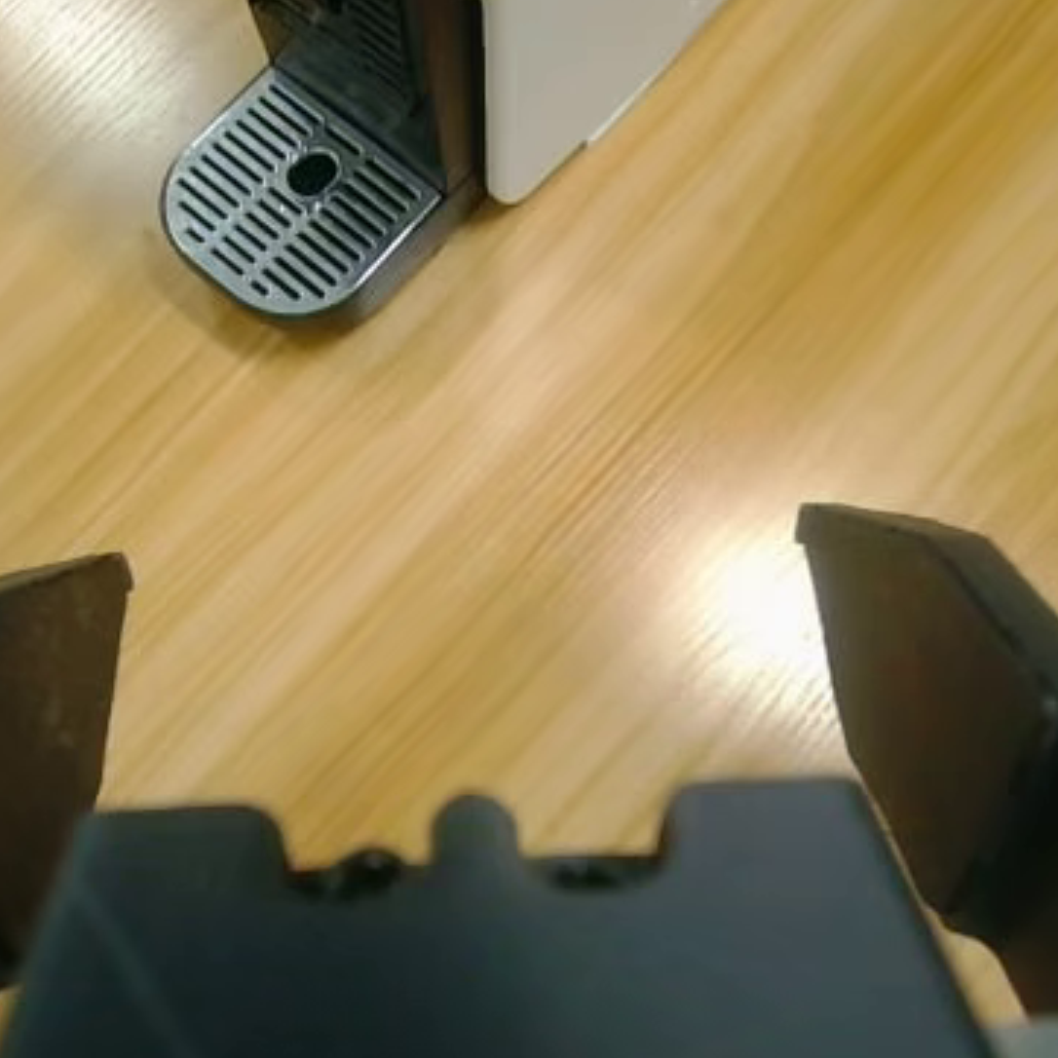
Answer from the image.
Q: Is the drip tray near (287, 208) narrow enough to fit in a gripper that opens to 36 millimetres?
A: no
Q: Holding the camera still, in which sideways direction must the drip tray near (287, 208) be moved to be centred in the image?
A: right
